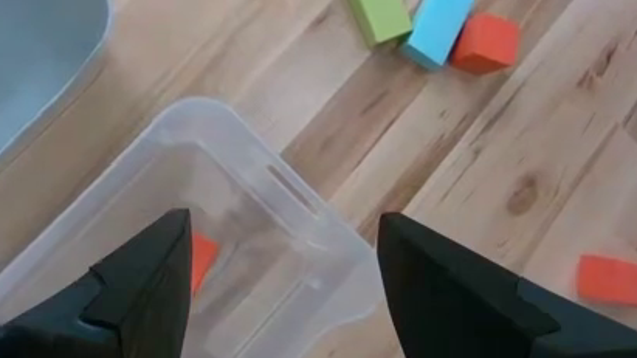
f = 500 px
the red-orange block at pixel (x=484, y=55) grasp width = 1.5 inches.
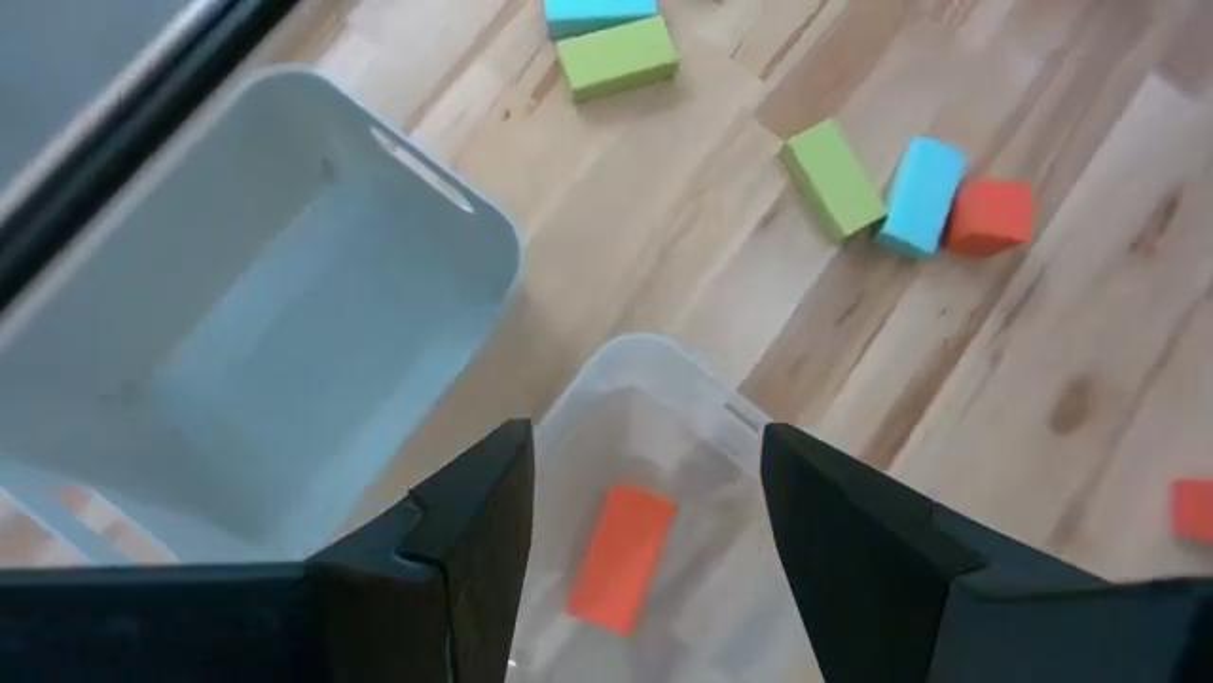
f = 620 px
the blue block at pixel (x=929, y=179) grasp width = 1.3 inches.
